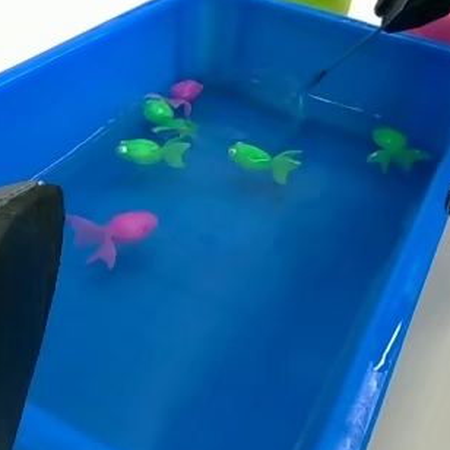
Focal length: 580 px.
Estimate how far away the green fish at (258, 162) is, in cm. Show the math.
Actual size ≈ 3.5 cm
Edges: (231, 158), (295, 168)
Apparent size = √((295 - 231)² + (168 - 158)²) = 65 px
Distance from the camera = focal length × actual size / apparent size = 580 × 3.5 / 65 = 31.2 cm
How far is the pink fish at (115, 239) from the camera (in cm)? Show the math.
Actual size ≈ 3.1 cm
Edges: (75, 242), (146, 238)
Apparent size = √((146 - 75)² + (242 - 238)²) = 71 px
Distance from the camera = focal length × actual size / apparent size = 580 × 3.1 / 71 = 25.3 cm
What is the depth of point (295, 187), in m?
0.297
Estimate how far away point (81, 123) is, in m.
0.289
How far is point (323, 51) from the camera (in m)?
0.320
